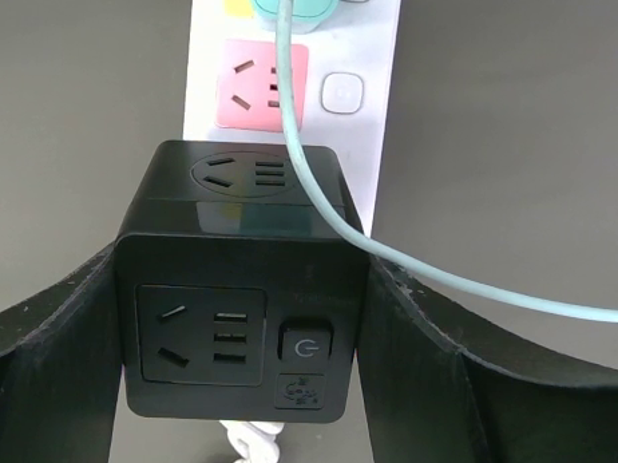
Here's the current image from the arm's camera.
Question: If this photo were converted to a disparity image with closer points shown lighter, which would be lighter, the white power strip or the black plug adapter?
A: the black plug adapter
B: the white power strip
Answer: A

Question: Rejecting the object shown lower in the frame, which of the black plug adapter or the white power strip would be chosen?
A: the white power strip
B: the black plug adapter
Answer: A

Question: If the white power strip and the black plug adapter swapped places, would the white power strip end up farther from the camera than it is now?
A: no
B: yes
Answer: A

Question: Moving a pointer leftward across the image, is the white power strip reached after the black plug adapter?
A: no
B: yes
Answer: A

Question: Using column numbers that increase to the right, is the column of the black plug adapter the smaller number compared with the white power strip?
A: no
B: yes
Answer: B

